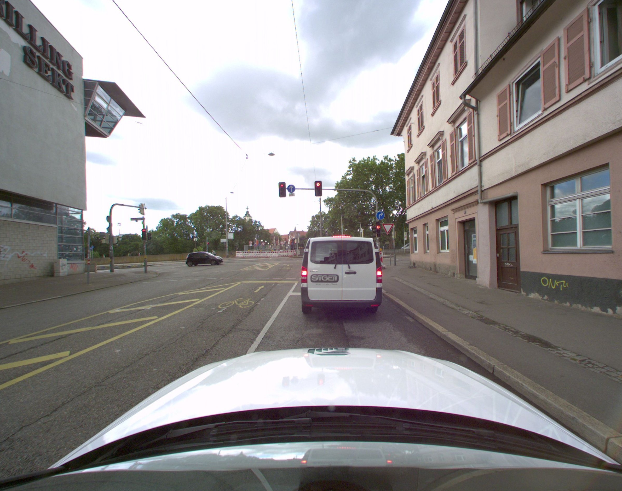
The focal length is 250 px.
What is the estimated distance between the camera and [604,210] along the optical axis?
16.9ft

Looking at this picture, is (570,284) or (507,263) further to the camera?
(507,263)

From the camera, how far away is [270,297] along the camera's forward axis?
8.30 metres

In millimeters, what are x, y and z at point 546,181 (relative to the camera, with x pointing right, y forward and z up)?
(6226, 6381, 1661)

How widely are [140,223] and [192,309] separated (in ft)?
48.3

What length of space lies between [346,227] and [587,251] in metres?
43.7

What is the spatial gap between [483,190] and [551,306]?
4678 millimetres

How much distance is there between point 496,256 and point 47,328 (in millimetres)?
12443

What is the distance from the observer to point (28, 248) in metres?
15.9

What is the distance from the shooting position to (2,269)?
46.8 feet

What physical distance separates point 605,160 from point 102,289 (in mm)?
17745

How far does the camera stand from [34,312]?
24.6ft

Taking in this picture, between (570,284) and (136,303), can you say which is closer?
(570,284)

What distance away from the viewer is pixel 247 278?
13400 millimetres

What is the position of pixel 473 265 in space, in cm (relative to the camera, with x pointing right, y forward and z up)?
(733, 1096, -90)

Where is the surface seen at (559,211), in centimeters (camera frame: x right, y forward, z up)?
(642, 621, 87)

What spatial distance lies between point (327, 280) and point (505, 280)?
6.86 metres

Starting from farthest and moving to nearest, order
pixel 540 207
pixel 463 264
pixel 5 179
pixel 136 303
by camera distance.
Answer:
pixel 5 179 → pixel 463 264 → pixel 136 303 → pixel 540 207

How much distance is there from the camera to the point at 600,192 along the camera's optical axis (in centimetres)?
519

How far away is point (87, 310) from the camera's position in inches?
280

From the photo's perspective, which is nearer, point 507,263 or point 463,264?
point 507,263

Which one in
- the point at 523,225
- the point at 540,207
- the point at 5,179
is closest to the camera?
the point at 540,207

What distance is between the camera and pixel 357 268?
18.1 ft
